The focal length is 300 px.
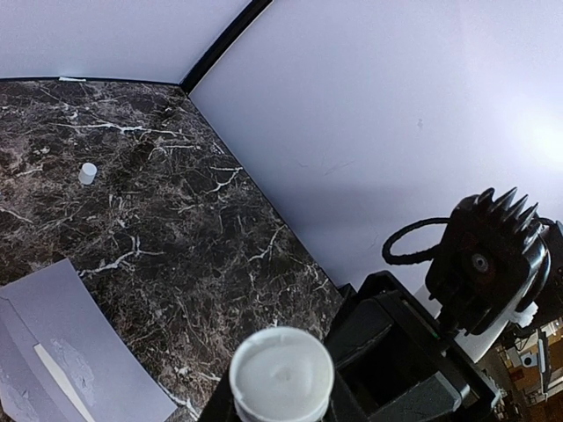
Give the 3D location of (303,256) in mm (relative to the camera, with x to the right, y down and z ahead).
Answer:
(70, 102, 699)

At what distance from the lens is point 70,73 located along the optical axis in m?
0.475

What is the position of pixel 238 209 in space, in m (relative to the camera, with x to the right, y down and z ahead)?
(-0.073, -0.006, 0.622)

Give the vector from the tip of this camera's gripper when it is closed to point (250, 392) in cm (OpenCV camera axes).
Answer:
(-0.7, -1.8, -3.9)

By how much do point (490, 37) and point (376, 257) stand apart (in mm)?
611

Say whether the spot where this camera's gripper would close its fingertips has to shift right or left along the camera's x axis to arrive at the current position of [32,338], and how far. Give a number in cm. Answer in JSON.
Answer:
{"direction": "left", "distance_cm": 24.7}

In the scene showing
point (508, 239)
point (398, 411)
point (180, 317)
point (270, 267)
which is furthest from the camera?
point (270, 267)

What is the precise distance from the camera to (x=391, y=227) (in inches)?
27.48

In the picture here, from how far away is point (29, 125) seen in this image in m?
0.341

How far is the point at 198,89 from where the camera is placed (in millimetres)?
826

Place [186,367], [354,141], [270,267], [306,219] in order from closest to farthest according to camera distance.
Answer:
1. [186,367]
2. [270,267]
3. [354,141]
4. [306,219]

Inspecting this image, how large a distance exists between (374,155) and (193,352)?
563 millimetres

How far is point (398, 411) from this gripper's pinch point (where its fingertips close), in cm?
5.5

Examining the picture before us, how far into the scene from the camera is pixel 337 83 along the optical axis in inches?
26.12

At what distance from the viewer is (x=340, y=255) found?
2.529ft

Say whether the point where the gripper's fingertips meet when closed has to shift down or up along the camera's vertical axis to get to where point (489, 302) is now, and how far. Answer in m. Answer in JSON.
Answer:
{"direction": "up", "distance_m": 0.020}

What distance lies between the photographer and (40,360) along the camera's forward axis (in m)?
0.214

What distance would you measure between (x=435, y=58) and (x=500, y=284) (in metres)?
0.664

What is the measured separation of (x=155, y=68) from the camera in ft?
2.172

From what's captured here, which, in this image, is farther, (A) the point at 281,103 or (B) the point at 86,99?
(A) the point at 281,103

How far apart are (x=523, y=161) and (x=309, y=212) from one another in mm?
557

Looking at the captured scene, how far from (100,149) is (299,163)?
1.558 ft

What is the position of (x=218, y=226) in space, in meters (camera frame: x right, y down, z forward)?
(-0.101, 0.025, 0.546)

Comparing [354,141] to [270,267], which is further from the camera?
[354,141]

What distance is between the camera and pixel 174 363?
0.328 meters

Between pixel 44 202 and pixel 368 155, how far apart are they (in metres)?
0.646

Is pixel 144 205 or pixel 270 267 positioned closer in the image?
pixel 144 205
